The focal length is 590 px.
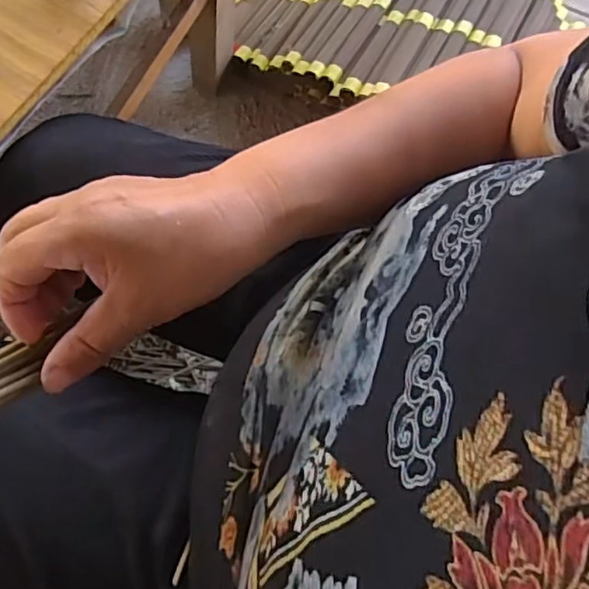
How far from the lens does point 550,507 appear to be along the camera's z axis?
0.17 m

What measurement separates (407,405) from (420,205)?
93 millimetres

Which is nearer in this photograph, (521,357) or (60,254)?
(521,357)

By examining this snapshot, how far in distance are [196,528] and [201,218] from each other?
0.694 feet

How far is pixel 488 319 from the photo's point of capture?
20.3 centimetres

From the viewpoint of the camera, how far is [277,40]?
83.6 cm

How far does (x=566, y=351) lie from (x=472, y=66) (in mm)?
192

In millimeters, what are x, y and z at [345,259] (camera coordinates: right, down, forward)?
(28, -25, 369)

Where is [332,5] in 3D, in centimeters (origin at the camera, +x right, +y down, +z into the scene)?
(5.6, -42.9, 81.9)

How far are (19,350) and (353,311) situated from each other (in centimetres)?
14.2

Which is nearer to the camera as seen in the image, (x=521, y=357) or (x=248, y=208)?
(x=521, y=357)

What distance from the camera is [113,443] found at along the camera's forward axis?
0.40 metres

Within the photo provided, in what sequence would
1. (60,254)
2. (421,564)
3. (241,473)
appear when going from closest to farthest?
(421,564) → (60,254) → (241,473)

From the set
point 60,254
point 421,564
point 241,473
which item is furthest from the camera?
point 241,473

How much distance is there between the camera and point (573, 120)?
25.8 centimetres

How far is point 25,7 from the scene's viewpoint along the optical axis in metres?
0.41

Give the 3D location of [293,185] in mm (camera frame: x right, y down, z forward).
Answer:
(-2, -49, 252)

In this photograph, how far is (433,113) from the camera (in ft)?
0.95

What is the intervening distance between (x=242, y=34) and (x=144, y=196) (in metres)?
0.71

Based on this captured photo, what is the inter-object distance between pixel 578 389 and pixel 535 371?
0.041ft

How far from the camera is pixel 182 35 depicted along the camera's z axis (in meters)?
0.65

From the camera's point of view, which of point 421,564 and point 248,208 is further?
point 248,208

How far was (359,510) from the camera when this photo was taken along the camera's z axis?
20.3 centimetres
